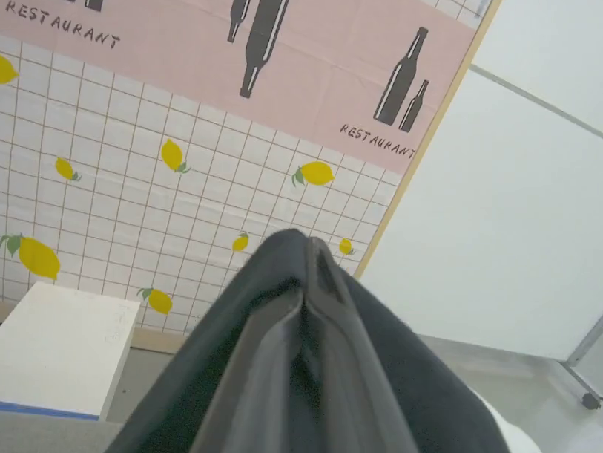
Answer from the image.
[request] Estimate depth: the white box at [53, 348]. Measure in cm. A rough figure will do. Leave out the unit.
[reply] 61
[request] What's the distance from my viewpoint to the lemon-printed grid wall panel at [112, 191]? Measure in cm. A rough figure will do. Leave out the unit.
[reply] 67
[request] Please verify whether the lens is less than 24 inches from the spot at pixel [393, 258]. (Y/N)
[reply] N
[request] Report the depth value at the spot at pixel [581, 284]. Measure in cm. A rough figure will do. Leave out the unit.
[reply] 125
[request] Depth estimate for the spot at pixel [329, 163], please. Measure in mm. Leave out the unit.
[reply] 724
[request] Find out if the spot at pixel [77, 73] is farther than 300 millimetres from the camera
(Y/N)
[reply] Y
